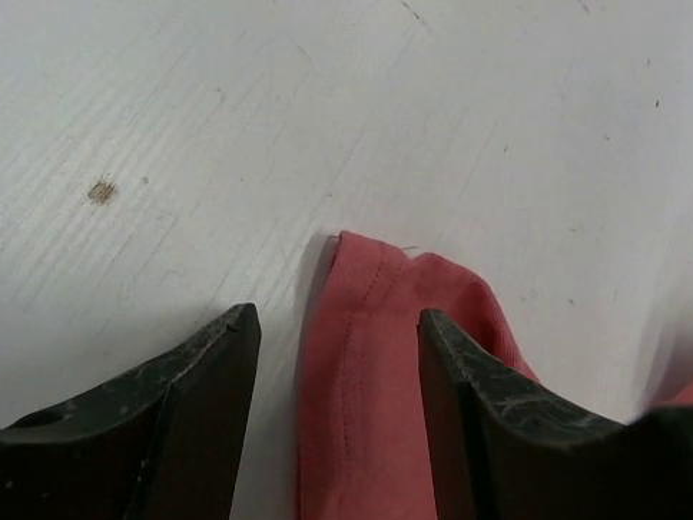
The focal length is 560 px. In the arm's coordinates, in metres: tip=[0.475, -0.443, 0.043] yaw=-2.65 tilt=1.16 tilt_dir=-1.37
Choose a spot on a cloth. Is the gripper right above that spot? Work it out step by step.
Cloth: pixel (364, 492)
Going straight down, the gripper lands at: (308, 324)
Offset right in the image ≈ 0.020 m
Offset up in the image ≈ -0.048 m
Image right, in the arm's axes = (cos(yaw), sin(yaw)) = (cos(-2.65), sin(-2.65)) = (-0.882, -0.472)
Image up, in the arm's axes = (-sin(yaw), cos(yaw)) = (0.472, -0.882)
Move = offset right · image right + offset up · image up = 0.020 · (-0.882, -0.472) + (-0.048) · (0.472, -0.882) = (-0.040, 0.033) m
Goal = tip + move = (0.475, -0.443) + (-0.040, 0.033) = (0.435, -0.410) m
Distance to move = √((-0.040)² + 0.033²) = 0.052 m
Lined up (within 0.02 m)? 0.052 ≥ 0.02, so no
